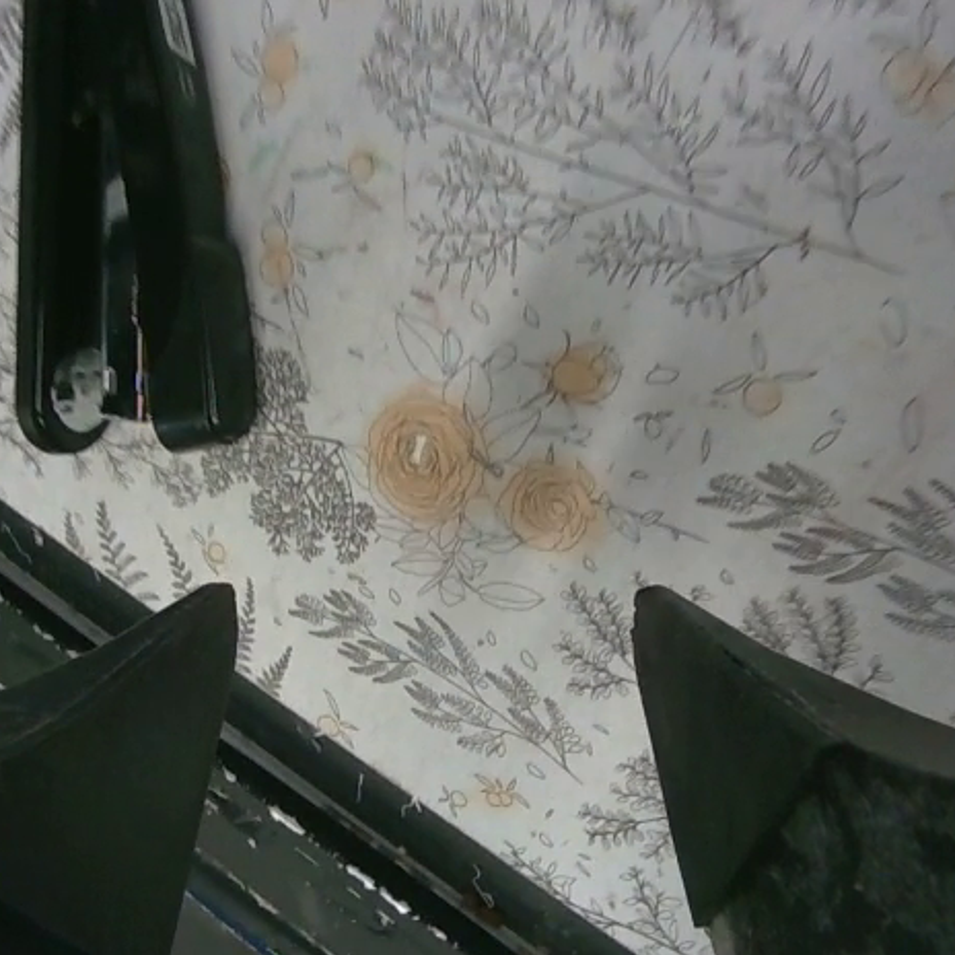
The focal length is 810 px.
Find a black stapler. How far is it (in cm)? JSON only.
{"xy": [134, 317], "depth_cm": 25.4}
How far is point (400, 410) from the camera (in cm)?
24.9
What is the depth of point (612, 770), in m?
0.242
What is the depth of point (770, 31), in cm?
18.9
